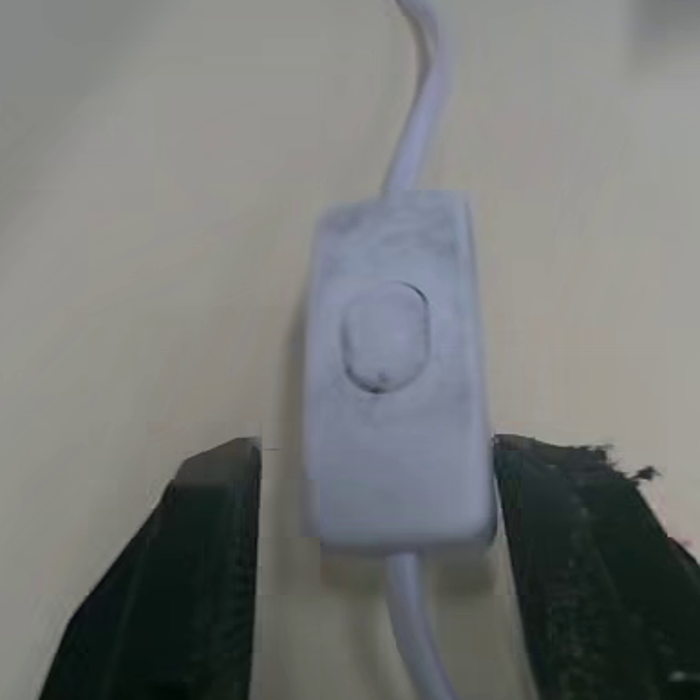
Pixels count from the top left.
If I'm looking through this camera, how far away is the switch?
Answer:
4 inches, roughly.
